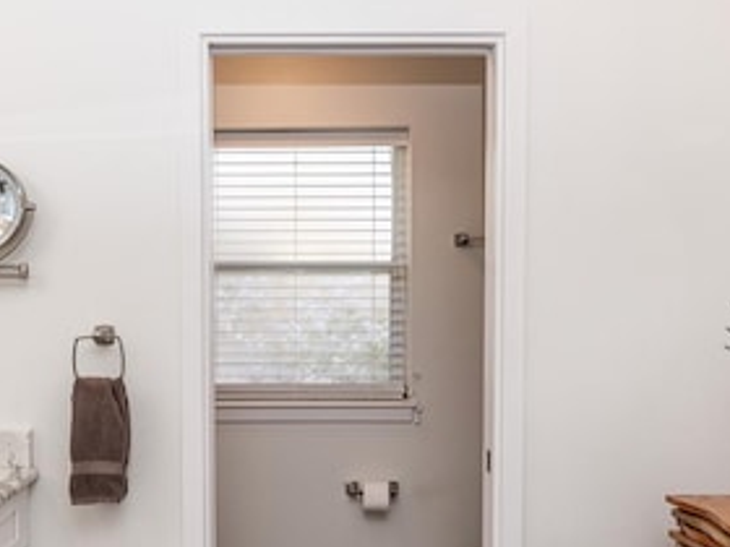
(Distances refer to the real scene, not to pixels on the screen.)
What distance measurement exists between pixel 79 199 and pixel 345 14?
0.86 metres

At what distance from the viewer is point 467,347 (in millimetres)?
2948

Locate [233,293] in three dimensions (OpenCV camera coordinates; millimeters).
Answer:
(-575, 92, 2912)

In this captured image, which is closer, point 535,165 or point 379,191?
point 535,165

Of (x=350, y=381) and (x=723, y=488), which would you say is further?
(x=350, y=381)

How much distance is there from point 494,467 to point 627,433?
37 centimetres

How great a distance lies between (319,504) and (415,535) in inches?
16.6

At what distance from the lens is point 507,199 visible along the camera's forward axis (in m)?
1.96

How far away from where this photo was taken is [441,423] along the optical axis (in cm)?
291

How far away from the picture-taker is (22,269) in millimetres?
1756

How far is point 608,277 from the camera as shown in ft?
6.51

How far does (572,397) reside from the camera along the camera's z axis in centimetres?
196

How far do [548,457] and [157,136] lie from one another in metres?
1.37

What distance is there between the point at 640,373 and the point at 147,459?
137cm

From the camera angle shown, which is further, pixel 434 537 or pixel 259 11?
pixel 434 537

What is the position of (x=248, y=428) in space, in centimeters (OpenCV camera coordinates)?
(-50, 66, 284)

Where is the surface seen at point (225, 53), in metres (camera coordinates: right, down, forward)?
(-0.40, -0.60, 1.94)

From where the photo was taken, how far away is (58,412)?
179cm

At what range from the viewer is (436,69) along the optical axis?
2.95m

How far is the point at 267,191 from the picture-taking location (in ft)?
9.71

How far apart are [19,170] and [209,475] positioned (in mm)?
975
